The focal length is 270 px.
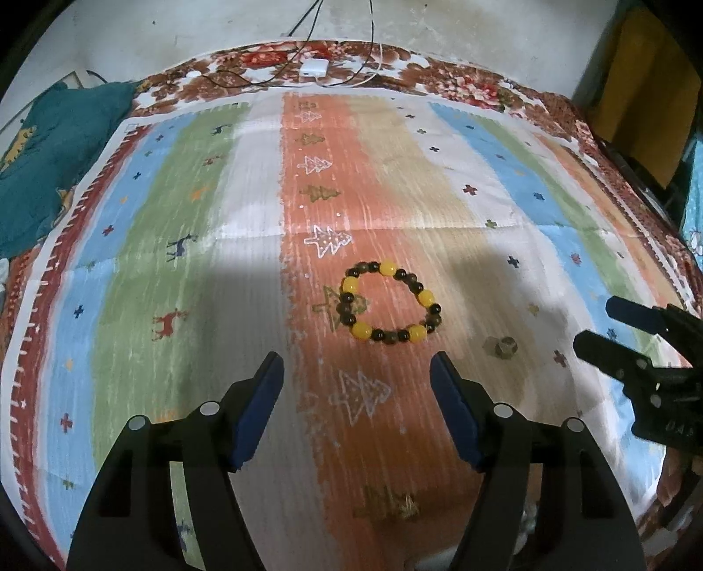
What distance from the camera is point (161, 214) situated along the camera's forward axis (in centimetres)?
24.0

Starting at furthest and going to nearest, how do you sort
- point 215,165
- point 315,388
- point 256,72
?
point 256,72 → point 215,165 → point 315,388

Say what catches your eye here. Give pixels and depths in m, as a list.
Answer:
- cloth (263, 263): 0.221 m

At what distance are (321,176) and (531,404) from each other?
318mm

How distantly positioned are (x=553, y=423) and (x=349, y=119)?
494 mm

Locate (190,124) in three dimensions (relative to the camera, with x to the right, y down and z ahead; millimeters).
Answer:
(-307, -306, 360)

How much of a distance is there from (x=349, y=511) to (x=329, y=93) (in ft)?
2.110

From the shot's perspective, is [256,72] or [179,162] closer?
[179,162]

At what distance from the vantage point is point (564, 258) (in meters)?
0.278

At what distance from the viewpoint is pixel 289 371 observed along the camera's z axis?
176mm

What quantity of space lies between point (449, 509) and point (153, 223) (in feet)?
1.243

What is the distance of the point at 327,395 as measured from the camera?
0.557 feet

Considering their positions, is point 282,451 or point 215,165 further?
point 215,165

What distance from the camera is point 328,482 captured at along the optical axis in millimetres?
137

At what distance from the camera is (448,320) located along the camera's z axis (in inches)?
8.39

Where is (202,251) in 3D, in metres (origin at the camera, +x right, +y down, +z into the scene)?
(-0.141, -0.035, 0.219)

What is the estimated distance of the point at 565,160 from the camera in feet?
1.686

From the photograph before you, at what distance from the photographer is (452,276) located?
238mm
